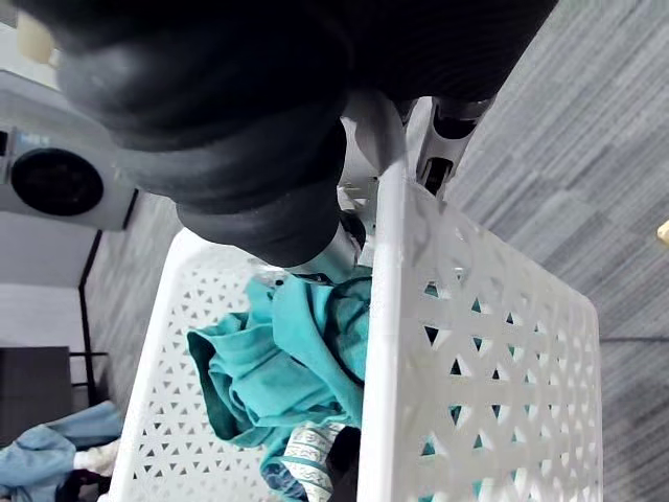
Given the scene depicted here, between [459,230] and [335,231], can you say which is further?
[459,230]

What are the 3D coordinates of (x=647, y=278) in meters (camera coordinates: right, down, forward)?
(0.505, 0.022, 0.492)

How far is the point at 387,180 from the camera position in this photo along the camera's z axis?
0.091 meters

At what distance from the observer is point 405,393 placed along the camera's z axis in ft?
0.266

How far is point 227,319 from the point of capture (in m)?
0.223

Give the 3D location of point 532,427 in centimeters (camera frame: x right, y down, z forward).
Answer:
(8.8, 7.0, 13.5)

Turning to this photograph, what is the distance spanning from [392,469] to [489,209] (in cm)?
70.7

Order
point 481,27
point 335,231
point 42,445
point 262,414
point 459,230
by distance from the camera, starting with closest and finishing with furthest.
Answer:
1. point 481,27
2. point 335,231
3. point 459,230
4. point 262,414
5. point 42,445

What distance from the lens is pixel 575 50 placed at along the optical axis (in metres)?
0.595

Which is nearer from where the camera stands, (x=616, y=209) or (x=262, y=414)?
(x=262, y=414)

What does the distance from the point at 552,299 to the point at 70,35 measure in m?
0.207

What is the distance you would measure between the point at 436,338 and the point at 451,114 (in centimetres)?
7.0

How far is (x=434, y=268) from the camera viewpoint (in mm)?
98

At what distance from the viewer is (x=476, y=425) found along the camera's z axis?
105mm

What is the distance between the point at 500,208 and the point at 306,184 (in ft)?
2.321

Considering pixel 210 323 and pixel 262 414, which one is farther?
pixel 210 323

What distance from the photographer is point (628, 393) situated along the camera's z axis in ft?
1.612

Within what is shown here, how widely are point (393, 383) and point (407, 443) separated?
15mm

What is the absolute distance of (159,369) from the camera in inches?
8.45

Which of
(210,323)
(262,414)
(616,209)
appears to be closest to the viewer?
(262,414)

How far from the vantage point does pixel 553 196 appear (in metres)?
0.598

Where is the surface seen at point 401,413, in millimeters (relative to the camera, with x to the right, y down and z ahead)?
(19, 37, 79)

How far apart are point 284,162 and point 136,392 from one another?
224 mm
